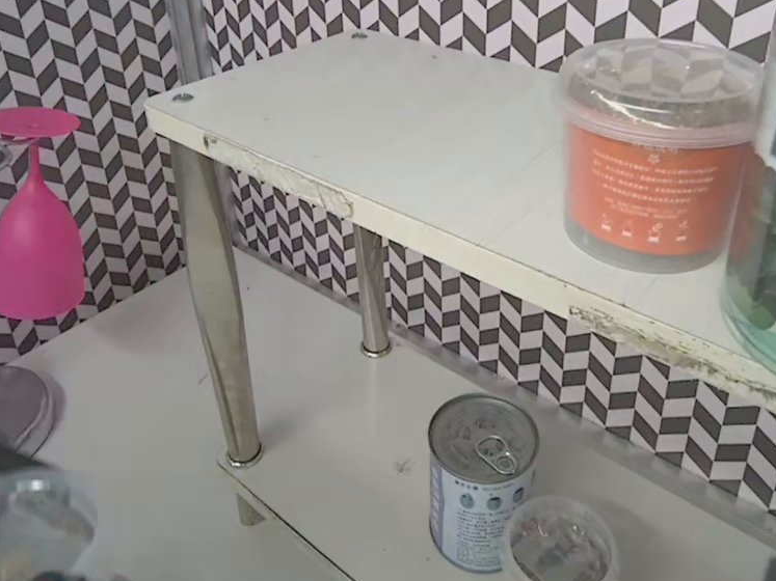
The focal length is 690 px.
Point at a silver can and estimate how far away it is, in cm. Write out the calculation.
Pixel: (479, 433)
Edge pixels: (430, 483), (531, 483)
Apparent size = 531 - 430 = 101 px
Actual size ≈ 6.3 cm
Depth = focal length × actual size / apparent size = 690 × 6.3 / 101 = 43.0 cm
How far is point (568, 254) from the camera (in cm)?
27.1
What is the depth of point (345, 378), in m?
0.616
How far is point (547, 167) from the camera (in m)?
0.337
